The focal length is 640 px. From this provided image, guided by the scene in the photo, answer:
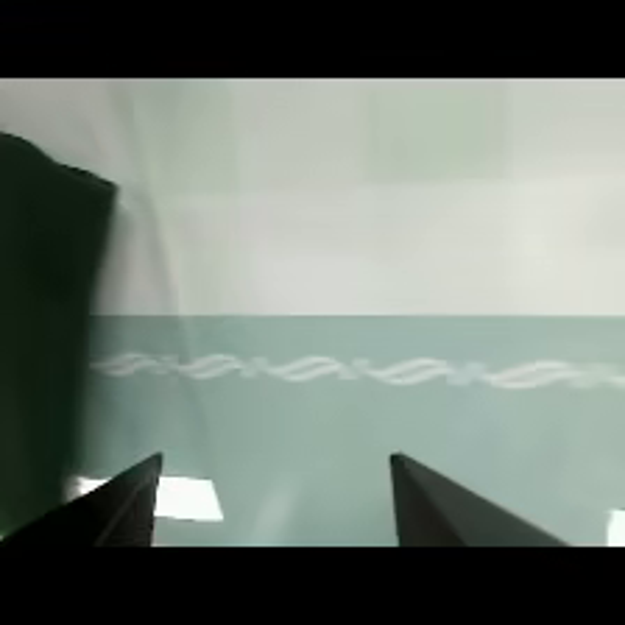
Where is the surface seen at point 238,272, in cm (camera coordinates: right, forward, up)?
(-1.1, 21.1, 2.5)

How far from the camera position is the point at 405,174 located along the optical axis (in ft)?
0.603

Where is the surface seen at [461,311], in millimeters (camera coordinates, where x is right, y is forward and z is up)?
(57, 192, 11)

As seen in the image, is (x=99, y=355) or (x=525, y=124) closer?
(x=525, y=124)

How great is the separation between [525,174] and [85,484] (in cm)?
20.1

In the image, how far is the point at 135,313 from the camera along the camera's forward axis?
23.1 cm

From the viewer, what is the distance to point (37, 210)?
22.2 cm

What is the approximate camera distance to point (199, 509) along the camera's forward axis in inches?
10.04

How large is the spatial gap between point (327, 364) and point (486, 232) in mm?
65

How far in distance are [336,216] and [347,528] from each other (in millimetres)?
114

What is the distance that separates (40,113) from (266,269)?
0.091 meters

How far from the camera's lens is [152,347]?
23.4 centimetres

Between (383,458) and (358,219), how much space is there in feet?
0.268

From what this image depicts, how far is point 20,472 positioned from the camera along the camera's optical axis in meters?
0.262

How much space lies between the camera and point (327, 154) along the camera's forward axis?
0.189 m

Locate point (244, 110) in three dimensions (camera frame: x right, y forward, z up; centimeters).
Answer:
(-0.8, 19.2, 7.1)

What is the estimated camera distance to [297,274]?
20.5cm

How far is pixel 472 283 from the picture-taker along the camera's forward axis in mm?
188

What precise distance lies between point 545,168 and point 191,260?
11.1 cm

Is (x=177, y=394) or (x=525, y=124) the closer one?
(x=525, y=124)

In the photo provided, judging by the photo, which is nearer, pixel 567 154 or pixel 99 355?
pixel 567 154
